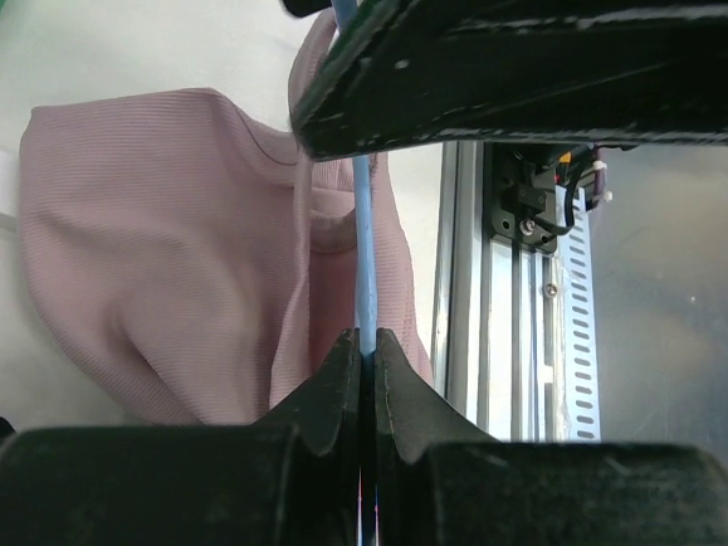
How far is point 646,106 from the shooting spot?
8.0 cm

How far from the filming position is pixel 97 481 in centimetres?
3.2

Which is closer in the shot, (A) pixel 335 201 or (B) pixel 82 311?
(B) pixel 82 311

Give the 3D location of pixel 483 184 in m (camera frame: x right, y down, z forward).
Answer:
(0.095, -0.070, 0.391)

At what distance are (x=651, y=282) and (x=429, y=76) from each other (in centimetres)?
46.3

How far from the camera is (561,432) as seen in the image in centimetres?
35.6

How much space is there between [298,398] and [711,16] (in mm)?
88

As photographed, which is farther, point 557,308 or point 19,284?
point 557,308

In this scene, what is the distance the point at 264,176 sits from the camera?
0.773 feet

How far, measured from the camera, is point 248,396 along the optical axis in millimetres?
208

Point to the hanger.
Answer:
(364, 254)

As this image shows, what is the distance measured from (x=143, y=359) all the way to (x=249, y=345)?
1.84 inches

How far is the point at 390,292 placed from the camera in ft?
0.68

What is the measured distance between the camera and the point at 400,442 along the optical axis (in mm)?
71

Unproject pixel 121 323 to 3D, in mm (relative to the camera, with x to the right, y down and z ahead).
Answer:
(-108, 23, 218)

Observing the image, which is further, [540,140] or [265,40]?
[265,40]

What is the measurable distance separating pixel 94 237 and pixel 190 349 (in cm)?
6.4

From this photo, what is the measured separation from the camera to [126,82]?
28.0 cm
